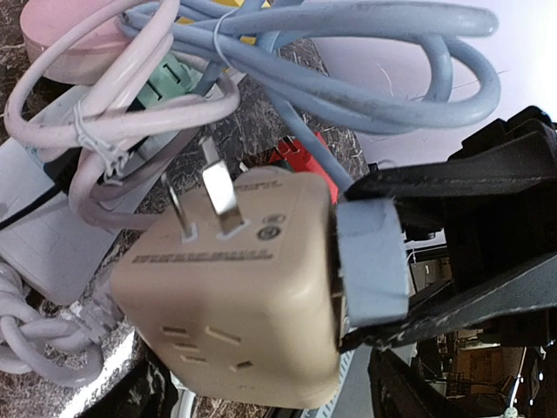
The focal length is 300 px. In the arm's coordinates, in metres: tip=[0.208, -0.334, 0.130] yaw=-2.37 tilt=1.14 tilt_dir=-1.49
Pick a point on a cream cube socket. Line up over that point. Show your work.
Cream cube socket: pixel (232, 308)
Where the gripper would land: (122, 338)
Gap right in the picture ≈ -0.043 m (as if seen from straight overhead; perspective puts the point's pixel right of the landing spot)
Gap up in the picture ≈ 0.021 m
Picture right, in the arm's axes = (cos(yaw), sin(yaw)) = (cos(-2.37), sin(-2.37)) = (-0.717, -0.697)
Picture up, in the arm's axes = (-sin(yaw), cos(yaw)) = (0.697, -0.717)
Move = gap right · picture right + gap up · picture up = -0.043 · (-0.717, -0.697) + 0.021 · (0.697, -0.717) = (0.045, 0.015) m
Target = tip + move = (0.208, -0.334) + (0.045, 0.015) = (0.253, -0.319) m
Distance to move = √(0.045² + 0.015²) = 0.047 m
Lined up to begin with (within 0.02 m)? 0.047 ≥ 0.02, so no
